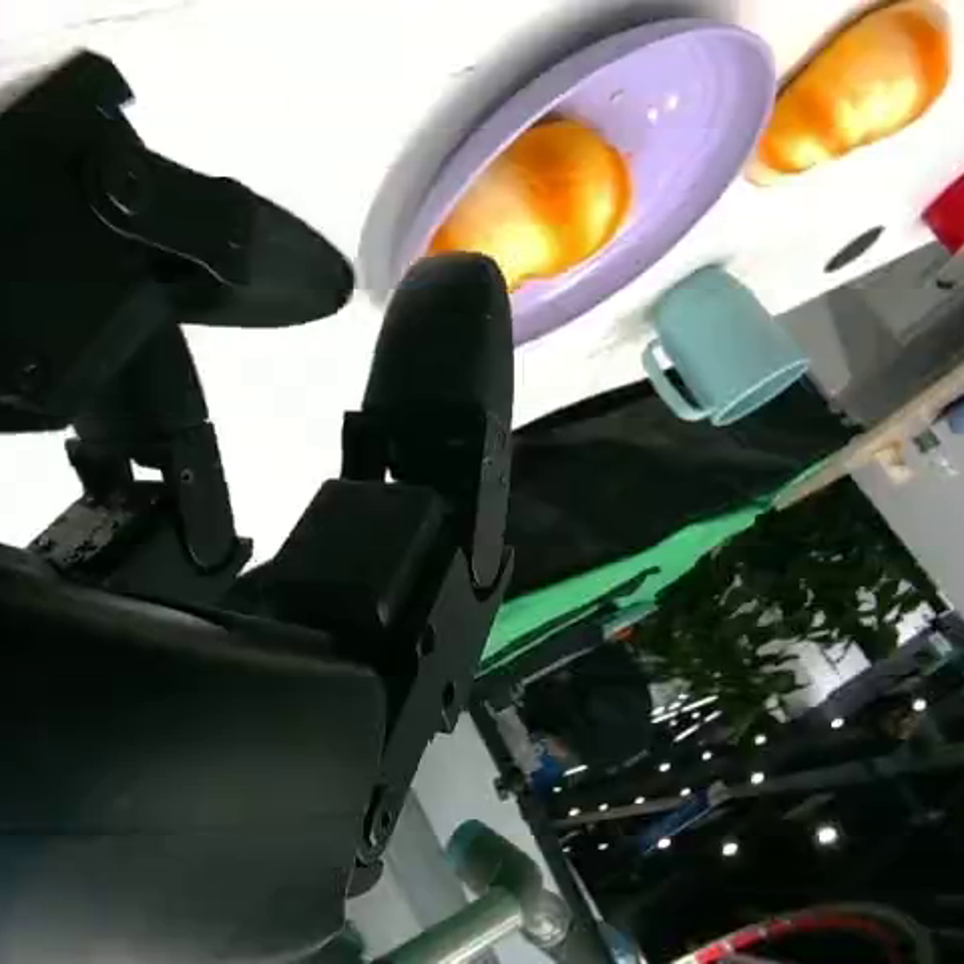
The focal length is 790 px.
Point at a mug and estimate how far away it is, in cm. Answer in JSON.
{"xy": [730, 350], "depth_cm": 54.0}
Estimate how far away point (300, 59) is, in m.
0.24
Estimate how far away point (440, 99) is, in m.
0.28
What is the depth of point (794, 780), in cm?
468.9
